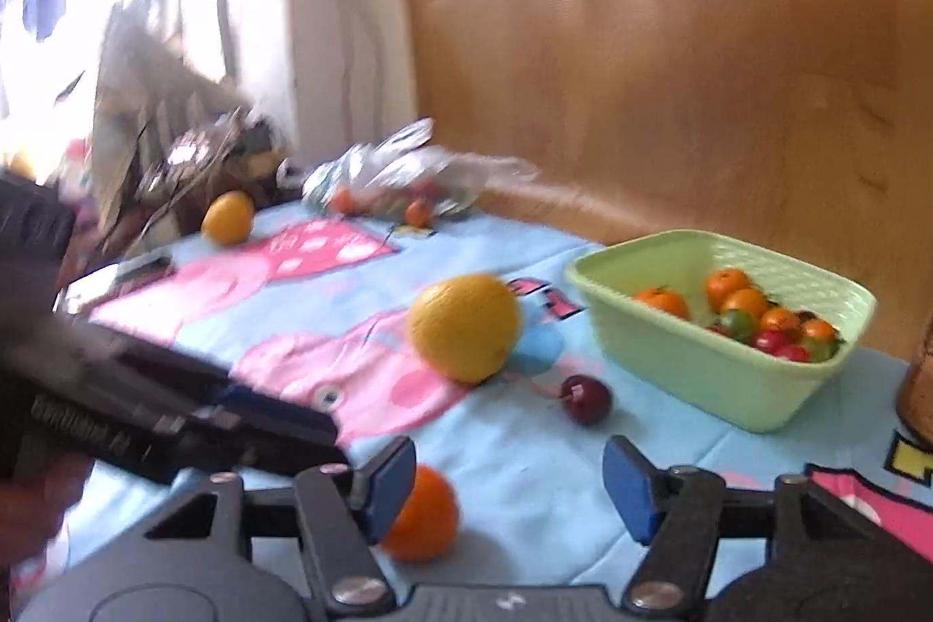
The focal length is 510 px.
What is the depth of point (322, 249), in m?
0.506
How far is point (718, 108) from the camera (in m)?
0.390
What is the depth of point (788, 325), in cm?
28.9
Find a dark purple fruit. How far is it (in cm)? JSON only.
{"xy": [585, 399], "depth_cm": 24.7}
